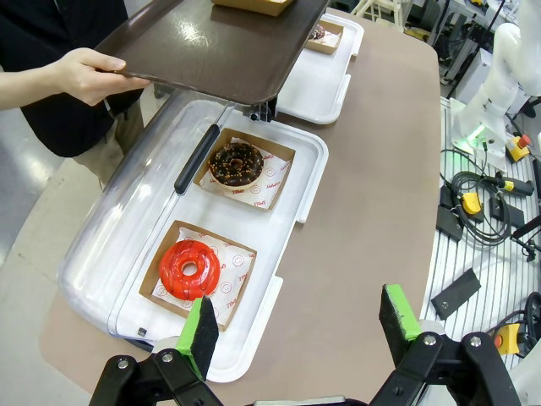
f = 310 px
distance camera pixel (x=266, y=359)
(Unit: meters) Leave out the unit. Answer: 0.422
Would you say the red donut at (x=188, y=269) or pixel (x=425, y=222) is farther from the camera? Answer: pixel (x=425, y=222)
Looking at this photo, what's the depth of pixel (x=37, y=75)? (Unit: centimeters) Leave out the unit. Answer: 32.1
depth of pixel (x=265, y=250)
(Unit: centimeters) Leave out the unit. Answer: 49.3
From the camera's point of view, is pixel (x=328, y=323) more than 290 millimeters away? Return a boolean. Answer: true
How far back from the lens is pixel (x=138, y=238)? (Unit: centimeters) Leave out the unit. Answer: 46.1
